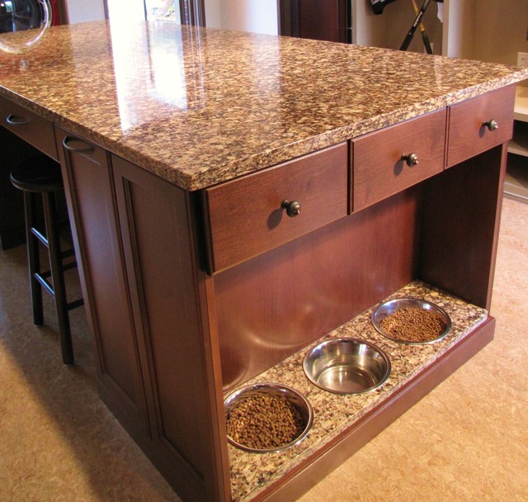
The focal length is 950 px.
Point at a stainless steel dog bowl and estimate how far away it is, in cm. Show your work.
Pixel: (346, 366)
Edge pixels: (303, 364), (389, 367)
Span in pixels = sqrt((389 - 303)^2 + (367 - 364)^2) = 86 px
True span: about 19.5 cm
Distance from the camera = focal length * true span / span in pixels = 950 * 19.5 / 86 = 215.4 cm
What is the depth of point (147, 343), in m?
1.81
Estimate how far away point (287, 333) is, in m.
2.11
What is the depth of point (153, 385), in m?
1.85
